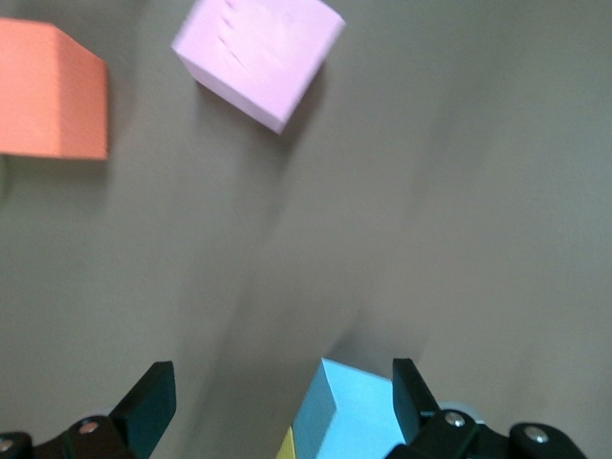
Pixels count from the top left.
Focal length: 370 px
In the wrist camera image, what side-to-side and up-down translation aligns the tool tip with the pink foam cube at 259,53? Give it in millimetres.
Shift 13 mm to the left and 145 mm up.
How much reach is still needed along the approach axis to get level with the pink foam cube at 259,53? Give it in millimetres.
38 mm forward.
